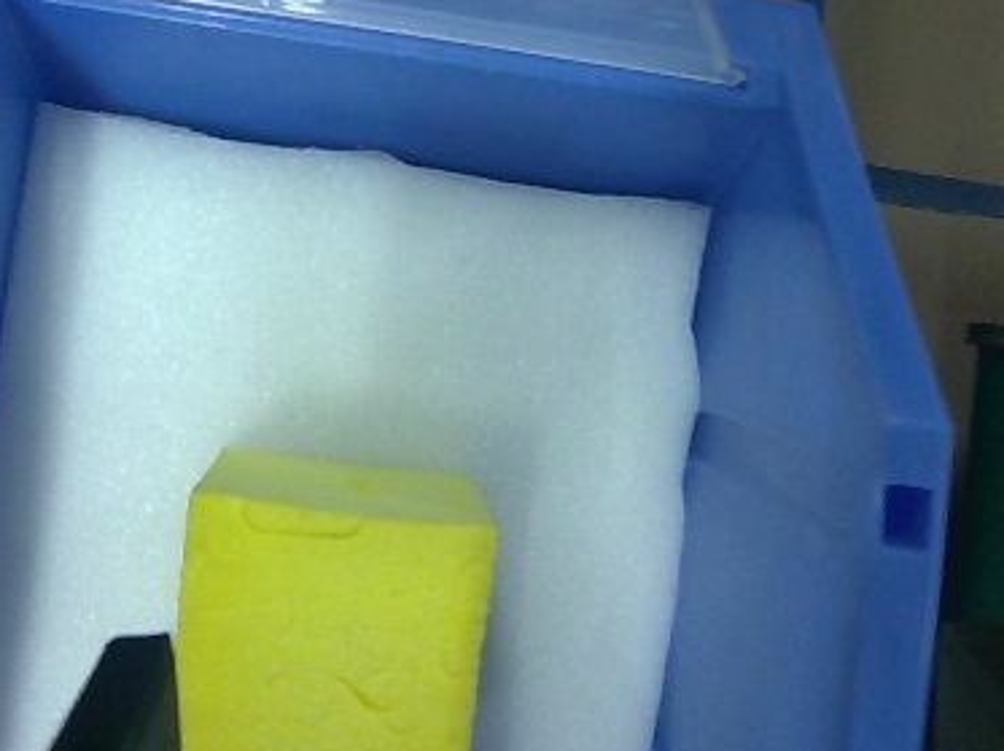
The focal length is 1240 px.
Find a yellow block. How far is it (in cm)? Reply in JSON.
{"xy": [332, 580], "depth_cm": 23.7}
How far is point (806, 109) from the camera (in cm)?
26.7
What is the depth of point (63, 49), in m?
0.282
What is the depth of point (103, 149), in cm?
29.9
